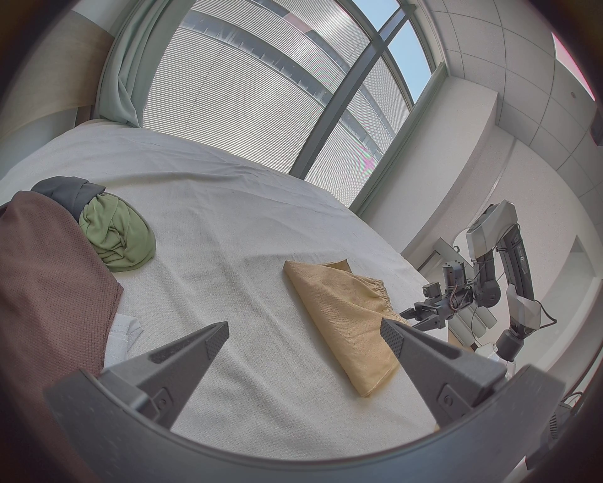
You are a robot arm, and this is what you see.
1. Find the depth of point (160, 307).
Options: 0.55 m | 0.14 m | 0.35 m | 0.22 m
0.14 m
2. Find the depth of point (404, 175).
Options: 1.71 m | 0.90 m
1.71 m
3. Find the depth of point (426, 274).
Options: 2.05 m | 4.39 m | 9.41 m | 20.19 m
2.05 m
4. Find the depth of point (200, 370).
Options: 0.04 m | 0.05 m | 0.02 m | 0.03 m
0.05 m
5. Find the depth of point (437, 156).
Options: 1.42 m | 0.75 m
1.42 m
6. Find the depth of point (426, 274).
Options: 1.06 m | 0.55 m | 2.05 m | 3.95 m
2.05 m
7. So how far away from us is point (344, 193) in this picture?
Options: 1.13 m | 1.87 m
1.87 m
